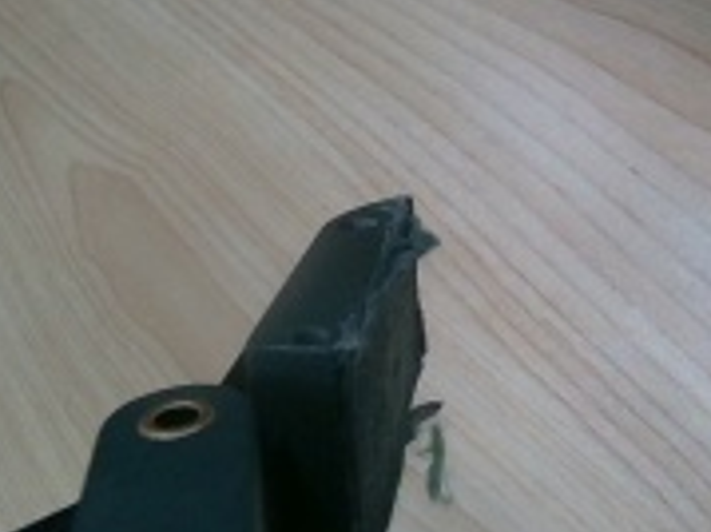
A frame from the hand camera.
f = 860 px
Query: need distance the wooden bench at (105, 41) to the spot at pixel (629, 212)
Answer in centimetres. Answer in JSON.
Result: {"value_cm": 18.9}
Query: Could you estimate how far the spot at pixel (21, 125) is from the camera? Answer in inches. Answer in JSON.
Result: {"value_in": 11.6}
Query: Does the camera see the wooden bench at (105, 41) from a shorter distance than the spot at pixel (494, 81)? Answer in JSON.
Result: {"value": false}
